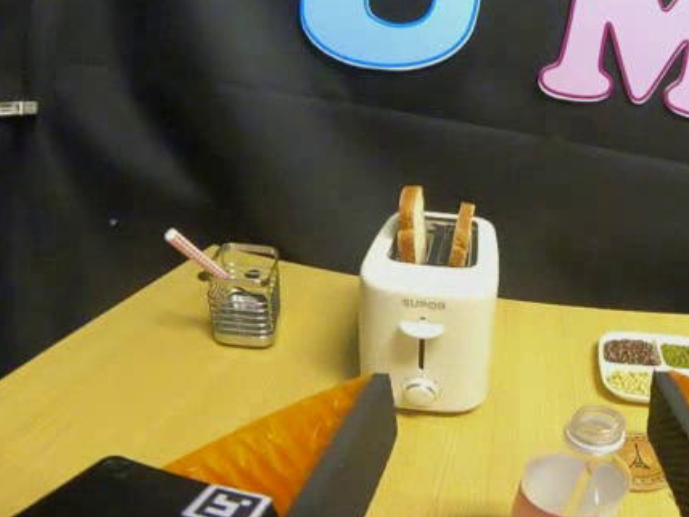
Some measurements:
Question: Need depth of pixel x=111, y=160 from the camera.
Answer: 85.5 cm

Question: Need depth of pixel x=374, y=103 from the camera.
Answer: 75.1 cm

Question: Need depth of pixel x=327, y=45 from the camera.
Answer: 73.3 cm

